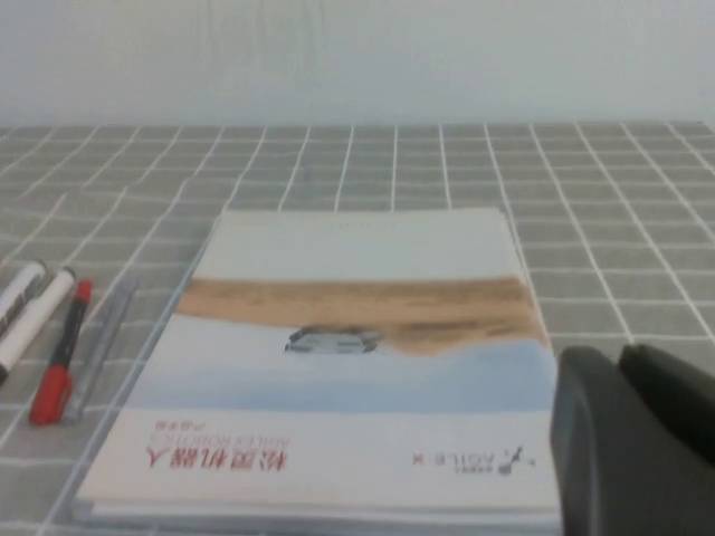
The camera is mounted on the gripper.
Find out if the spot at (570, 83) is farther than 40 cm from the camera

Yes.

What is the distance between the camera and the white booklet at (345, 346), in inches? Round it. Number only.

15

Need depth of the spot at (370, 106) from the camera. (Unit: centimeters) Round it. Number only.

76

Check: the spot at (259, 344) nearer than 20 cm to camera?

No.

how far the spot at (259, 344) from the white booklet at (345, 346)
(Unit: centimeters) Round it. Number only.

5

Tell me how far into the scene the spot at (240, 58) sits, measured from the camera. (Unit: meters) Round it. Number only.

0.73

